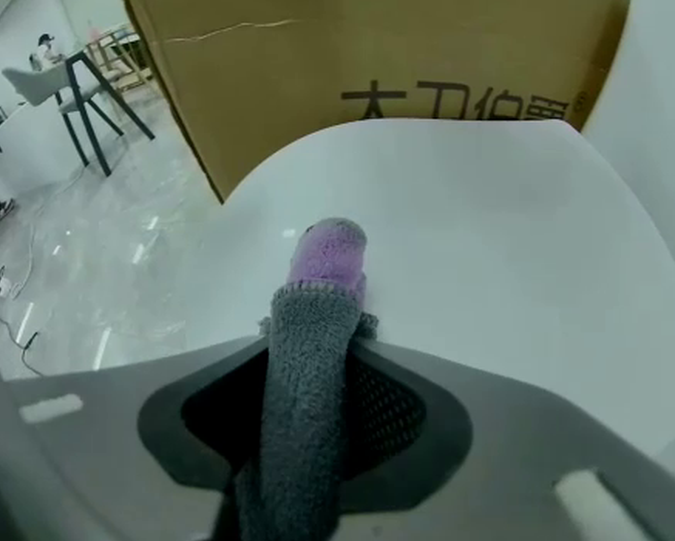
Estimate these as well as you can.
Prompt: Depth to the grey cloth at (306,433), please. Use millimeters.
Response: 82 mm

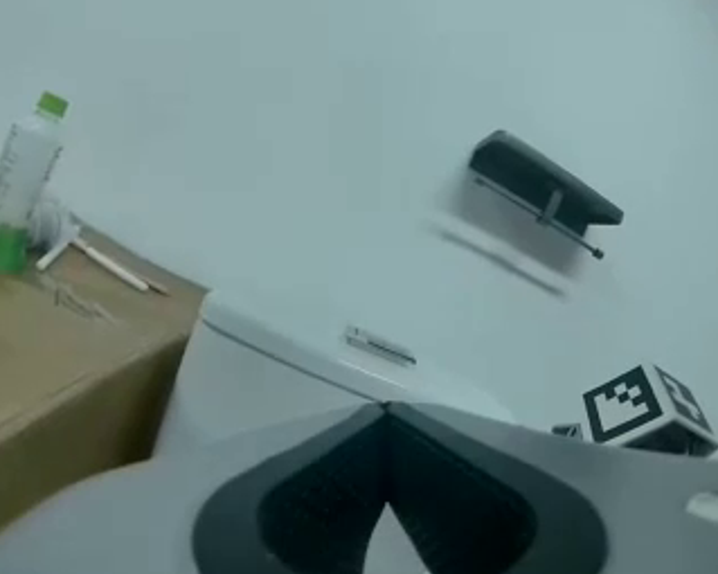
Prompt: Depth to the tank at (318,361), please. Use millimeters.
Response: 325 mm

